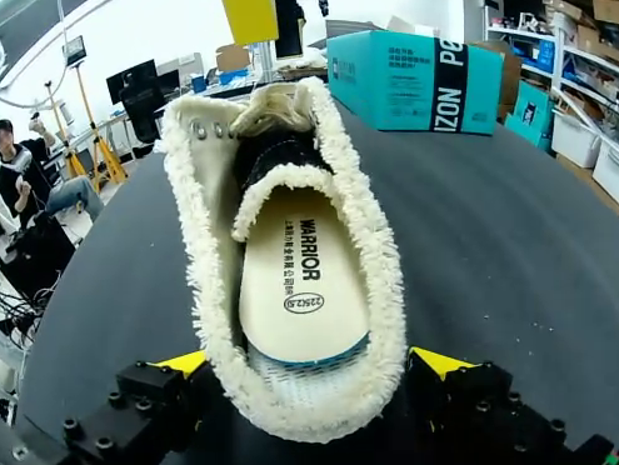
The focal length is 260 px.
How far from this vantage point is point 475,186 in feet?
0.710

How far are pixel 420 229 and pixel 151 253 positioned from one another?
0.669 feet

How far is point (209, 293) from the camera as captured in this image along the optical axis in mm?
78

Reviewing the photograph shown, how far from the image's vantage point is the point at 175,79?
2.343 metres

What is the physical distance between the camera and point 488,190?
0.211m

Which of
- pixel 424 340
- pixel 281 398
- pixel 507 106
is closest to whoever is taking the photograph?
pixel 281 398

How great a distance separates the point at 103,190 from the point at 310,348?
3.488 metres

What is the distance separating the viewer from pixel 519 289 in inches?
4.88

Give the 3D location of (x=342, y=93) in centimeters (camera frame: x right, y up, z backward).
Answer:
(6.4, 27.9, -47.0)

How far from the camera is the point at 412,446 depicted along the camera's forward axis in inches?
2.88

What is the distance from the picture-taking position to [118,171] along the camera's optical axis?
249.3 centimetres

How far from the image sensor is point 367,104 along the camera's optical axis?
345mm

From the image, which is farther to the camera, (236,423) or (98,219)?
(98,219)

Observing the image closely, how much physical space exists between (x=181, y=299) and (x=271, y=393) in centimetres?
10.6

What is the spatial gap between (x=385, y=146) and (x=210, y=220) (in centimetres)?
25.6

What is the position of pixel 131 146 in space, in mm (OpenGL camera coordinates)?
(-2419, 1218, -2872)

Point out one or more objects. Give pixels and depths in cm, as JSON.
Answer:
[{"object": "cream insole", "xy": [300, 276], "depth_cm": 10.1}]

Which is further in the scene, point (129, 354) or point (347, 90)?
point (347, 90)
